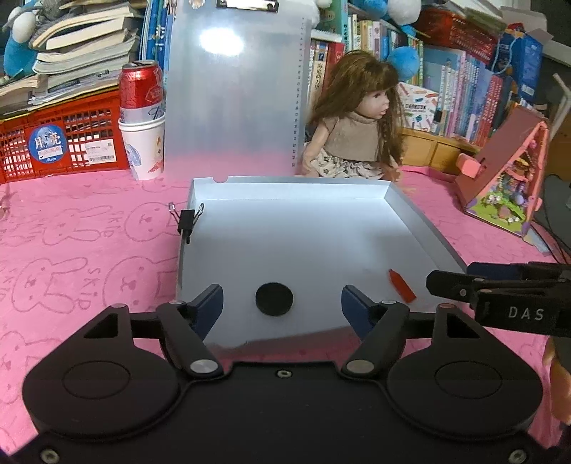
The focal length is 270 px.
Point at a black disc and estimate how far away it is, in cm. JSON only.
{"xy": [274, 299], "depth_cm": 22.7}
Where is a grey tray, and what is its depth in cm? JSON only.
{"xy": [410, 211], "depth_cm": 34.8}
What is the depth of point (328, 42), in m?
0.39
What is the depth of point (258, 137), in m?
0.39
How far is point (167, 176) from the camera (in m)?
0.37
